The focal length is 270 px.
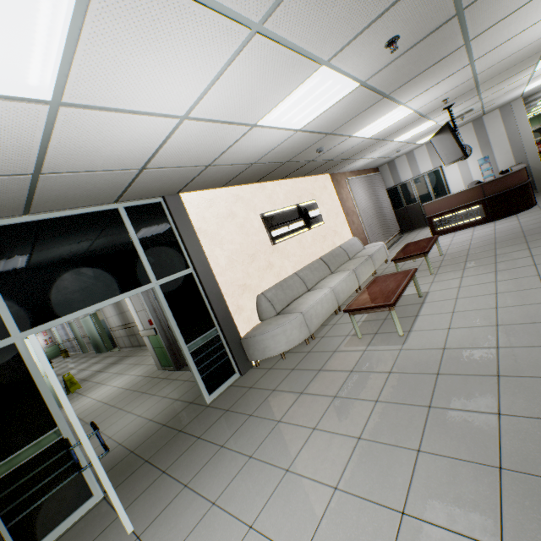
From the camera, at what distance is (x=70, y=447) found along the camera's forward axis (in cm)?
230

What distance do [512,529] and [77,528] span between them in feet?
12.2

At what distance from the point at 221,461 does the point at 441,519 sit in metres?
2.05

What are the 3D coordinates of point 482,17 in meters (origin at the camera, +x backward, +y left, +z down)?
(-2.87, -2.25, -2.69)

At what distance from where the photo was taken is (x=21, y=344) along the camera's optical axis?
2.88 meters

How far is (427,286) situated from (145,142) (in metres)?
5.24

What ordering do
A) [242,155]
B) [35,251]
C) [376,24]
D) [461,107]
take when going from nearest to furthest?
[376,24] → [35,251] → [242,155] → [461,107]

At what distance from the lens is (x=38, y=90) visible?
1613 millimetres

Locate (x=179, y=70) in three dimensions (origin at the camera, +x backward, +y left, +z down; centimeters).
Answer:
(-190, 64, -141)

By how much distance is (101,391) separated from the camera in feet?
23.6

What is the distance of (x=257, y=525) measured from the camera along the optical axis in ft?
6.72

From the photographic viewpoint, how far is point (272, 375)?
426cm

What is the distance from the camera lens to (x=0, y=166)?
2.13 meters

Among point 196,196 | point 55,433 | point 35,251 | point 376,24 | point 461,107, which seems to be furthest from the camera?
point 461,107

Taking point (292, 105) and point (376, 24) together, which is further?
point (292, 105)

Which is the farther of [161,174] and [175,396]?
[175,396]

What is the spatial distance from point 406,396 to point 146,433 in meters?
3.70

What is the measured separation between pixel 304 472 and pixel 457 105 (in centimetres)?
824

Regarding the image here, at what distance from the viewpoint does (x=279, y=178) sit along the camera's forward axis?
655cm

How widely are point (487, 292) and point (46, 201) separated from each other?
5986 millimetres

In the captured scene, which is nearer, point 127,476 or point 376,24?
point 376,24

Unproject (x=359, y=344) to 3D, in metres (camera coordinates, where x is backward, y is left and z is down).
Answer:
(-4.12, -1.36, 1.13)

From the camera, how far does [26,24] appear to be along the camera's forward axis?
125 centimetres
